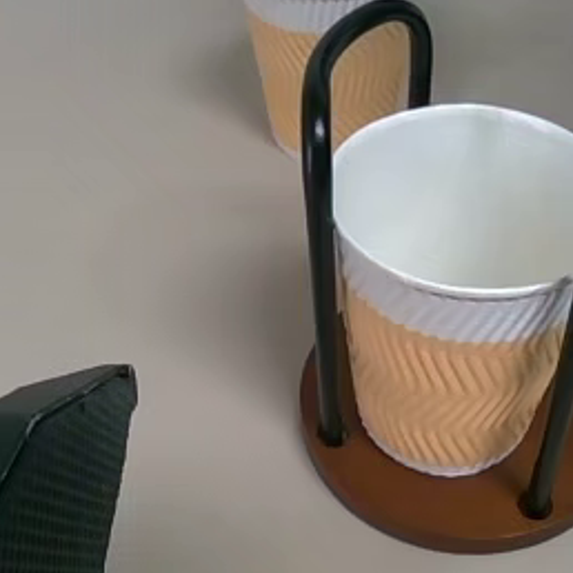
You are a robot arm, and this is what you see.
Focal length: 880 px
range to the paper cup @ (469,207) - 10.0 inches
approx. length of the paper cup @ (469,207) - 3.9 inches
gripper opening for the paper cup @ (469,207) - 2.2 inches
